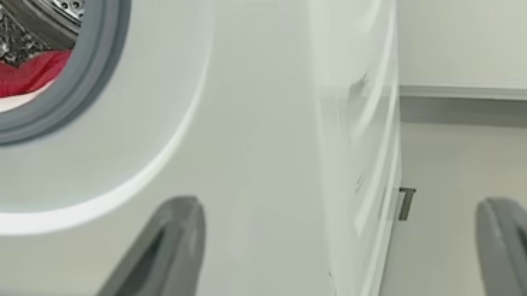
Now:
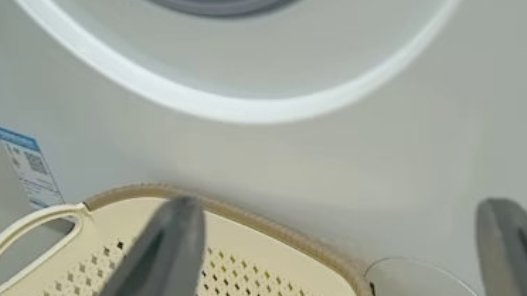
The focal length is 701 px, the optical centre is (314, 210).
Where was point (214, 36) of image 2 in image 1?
[0, 161]
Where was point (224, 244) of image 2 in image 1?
out of view
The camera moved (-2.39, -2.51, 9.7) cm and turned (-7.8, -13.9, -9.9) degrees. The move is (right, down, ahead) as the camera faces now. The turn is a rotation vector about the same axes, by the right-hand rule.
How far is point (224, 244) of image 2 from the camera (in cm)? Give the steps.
In image 1: out of view, so can't triangulate
Depth ~ 59.7 cm
